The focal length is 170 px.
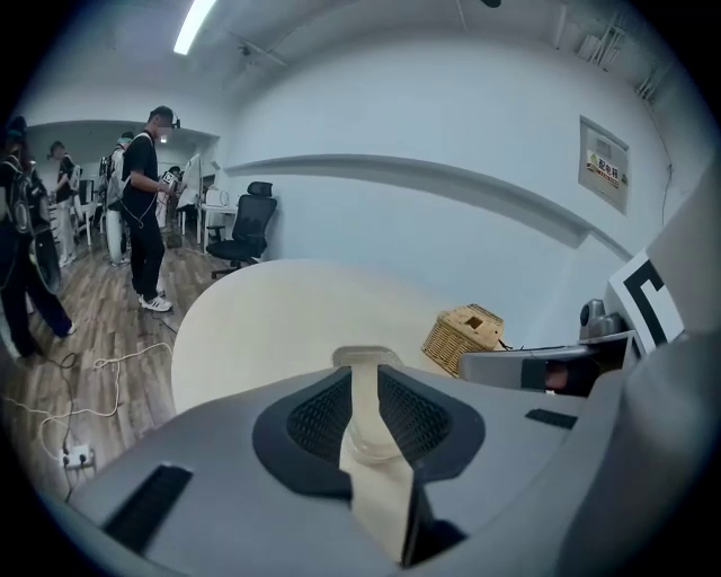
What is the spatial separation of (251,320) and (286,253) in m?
1.754

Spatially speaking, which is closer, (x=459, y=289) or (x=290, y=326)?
(x=290, y=326)

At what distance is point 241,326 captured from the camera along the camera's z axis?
0.283 m

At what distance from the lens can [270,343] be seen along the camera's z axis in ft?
0.898

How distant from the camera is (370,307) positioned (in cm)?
50.7

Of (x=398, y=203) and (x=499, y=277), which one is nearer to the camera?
(x=499, y=277)

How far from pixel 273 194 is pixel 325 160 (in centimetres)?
88.2

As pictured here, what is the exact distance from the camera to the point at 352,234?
4.671 feet

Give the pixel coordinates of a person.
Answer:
[142,209]

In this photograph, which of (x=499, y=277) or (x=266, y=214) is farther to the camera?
(x=266, y=214)

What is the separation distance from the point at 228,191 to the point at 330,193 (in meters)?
2.574

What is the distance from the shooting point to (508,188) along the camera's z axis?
77.0 centimetres

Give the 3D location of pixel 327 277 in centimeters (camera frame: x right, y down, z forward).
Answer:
(-13.6, -2.9, 63.8)

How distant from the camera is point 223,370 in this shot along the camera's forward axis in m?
0.191

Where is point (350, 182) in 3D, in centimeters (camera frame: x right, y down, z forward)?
(-10.3, -89.4, 133.5)

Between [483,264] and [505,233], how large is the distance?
0.247 m

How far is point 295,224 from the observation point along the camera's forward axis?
5.656 feet

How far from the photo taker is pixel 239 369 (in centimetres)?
20.6
